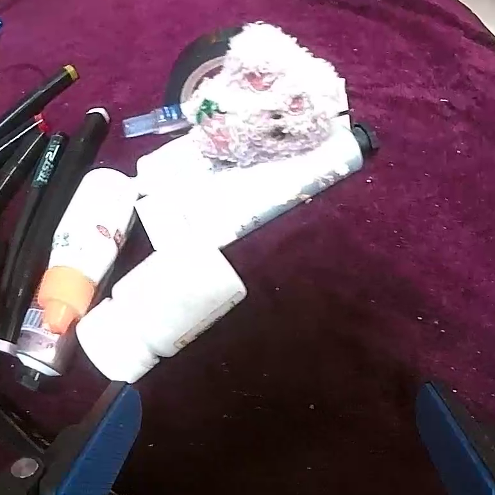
the white bottle camera distance - 12.7 cm
the white bottle aperture needed - 3.3 cm
true distance the white bottle at (163, 315) to the pink plush toy at (265, 100) - 7.9 cm
depth reading for the pink plush toy - 12.1 cm
